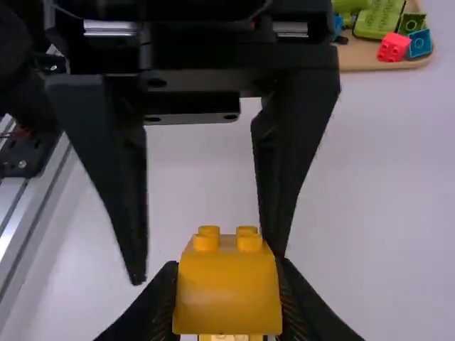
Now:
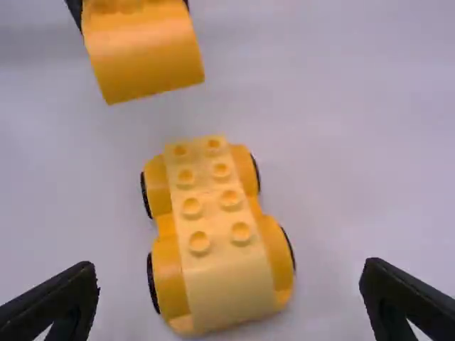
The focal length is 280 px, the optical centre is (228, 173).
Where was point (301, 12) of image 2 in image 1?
[382, 118]
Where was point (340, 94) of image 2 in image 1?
[372, 254]
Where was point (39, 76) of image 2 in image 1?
[153, 175]
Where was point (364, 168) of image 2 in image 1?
out of view
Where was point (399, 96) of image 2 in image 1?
[428, 271]
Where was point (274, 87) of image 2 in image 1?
[317, 230]
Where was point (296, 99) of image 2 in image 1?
[330, 251]
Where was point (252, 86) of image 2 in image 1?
[300, 225]
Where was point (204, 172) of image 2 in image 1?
out of view
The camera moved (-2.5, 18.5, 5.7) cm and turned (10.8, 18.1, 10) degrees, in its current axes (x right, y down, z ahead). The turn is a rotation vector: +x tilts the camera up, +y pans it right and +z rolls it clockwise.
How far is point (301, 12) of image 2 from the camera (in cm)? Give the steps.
Match in image 1: (382, 118)
Lens distortion: small
Corrected for the turn = (382, 118) rotated by (-10.8, -18.1, -10) degrees = (273, 159)
Parallax in y = 159 - 12 = 147 px
Pixels from centre = 159 - 173 = -14 px
Depth = (focal length × move down - pixels from centre × move ahead) / parallax = (280 × 18.5 - (-14) × 5.7) / 147 = (5180 - (-79.8)) / 147 = 5259.8 / 147 = 35.8 cm
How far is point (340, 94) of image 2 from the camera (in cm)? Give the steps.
Match in image 1: (372, 254)
Lens distortion: small
Corrected for the turn = (372, 254) rotated by (-10.8, -18.1, -10) degrees = (294, 284)
Parallax in y = 284 - 94 = 190 px
Pixels from centre = 284 - 173 = 111 px
Depth = (focal length × move down - pixels from centre × move ahead) / parallax = (280 × 18.5 - 111 × 5.7) / 190 = (5180 - 632.7) / 190 = 4547.3 / 190 = 23.9 cm
